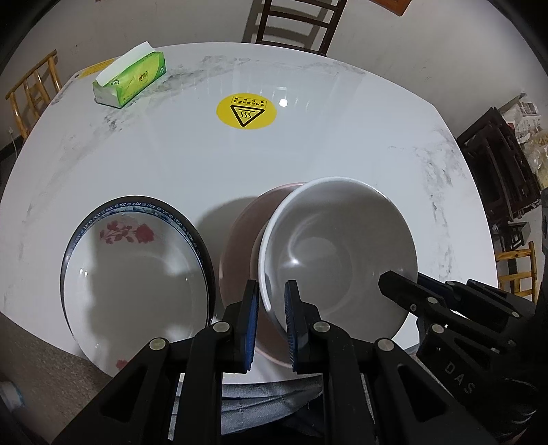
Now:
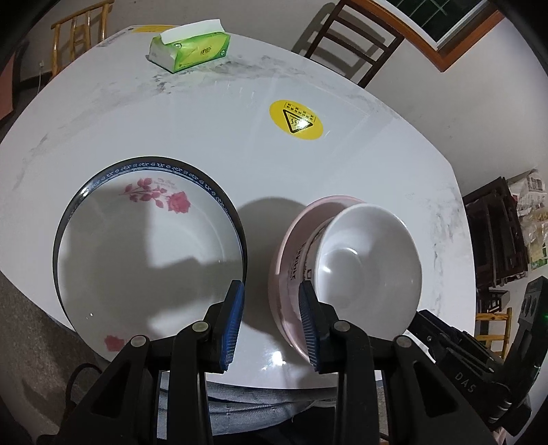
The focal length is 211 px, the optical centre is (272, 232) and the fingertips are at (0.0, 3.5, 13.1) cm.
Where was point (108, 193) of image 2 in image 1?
[89, 242]
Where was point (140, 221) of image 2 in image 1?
[120, 258]
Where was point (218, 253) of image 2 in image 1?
[185, 270]
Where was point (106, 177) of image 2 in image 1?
[84, 229]
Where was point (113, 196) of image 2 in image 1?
[94, 244]
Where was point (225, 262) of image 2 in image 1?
[193, 276]
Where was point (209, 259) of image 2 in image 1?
[180, 277]
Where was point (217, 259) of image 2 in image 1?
[186, 276]
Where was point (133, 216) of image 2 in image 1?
[113, 256]
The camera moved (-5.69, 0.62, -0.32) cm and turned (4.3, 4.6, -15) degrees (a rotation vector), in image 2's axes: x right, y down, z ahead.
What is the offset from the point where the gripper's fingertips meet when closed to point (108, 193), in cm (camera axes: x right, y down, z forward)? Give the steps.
Match in image 1: (89, 242)
Lens distortion: too large to triangulate
Estimated depth ≈ 15.2 cm
Right of the camera ≈ -15.5 cm
Down from the camera ≈ -3.7 cm
Offset = (right, down, depth) - fingertips = (-15.5, -3.7, 15.2) - (0.0, 3.5, 13.1) = (-15.5, -7.2, 2.1) cm
If I closed now, would that point be between the fingertips? no
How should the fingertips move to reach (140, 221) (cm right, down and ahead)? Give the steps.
Match in image 1: (120, 258)
Lens distortion: too large to triangulate
Estimated depth ≈ 17.5 cm
Right of the camera ≈ -12.9 cm
Down from the camera ≈ -1.1 cm
Offset = (right, down, depth) - fingertips = (-12.9, -1.1, 17.5) - (0.0, 3.5, 13.1) = (-12.9, -4.6, 4.4) cm
If I closed now, would that point be between the fingertips? no
